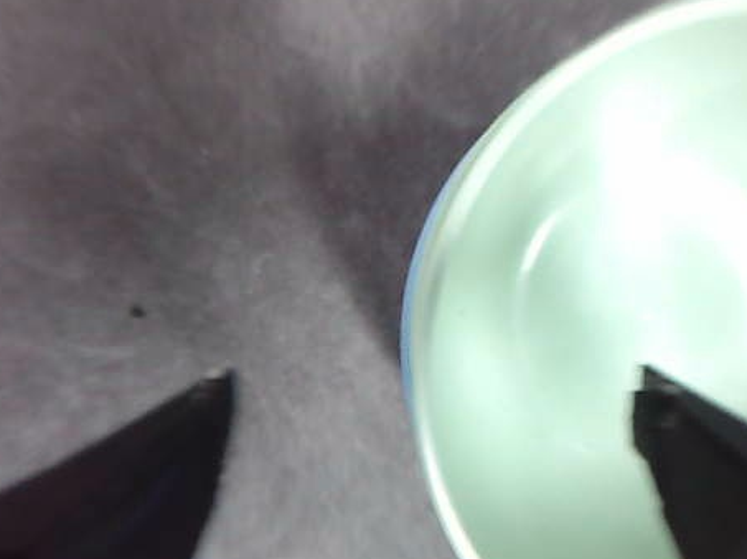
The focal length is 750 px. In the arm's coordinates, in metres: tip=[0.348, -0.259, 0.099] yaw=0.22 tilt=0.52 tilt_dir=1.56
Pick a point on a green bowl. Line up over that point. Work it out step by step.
Green bowl: at (711, 200)
Where the gripper would land: (415, 384)
Error right in the image ≈ 0.091 m
Error up in the image ≈ 0.051 m
Image right, in the arm's axes = (cos(yaw), sin(yaw)) = (cos(0.22), sin(0.22)) = (0.976, 0.218)
Image up, in the arm's axes = (-sin(yaw), cos(yaw)) = (-0.218, 0.976)
Move = error right * image right + error up * image up = 0.091 * (0.976, 0.218) + 0.051 * (-0.218, 0.976) = (0.078, 0.070) m
Goal = tip + move = (0.348, -0.259) + (0.078, 0.070) = (0.426, -0.189) m
Length of the move = sqrt(0.078^2 + 0.070^2) = 0.105 m
Already lined up (within 0.02 m)? 0.105 >= 0.02, so no
